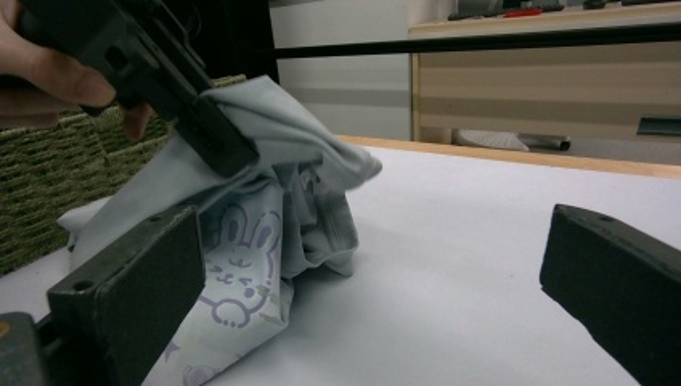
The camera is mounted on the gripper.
| measured distance pixel 354,200 to the printed hem at 241,272 (centimeters) | 19.8 |
| pixel 397,354 z-depth (centimeters) | 20.4 |
| the printed hem at 241,272 z-depth (centimeters) | 20.5 |
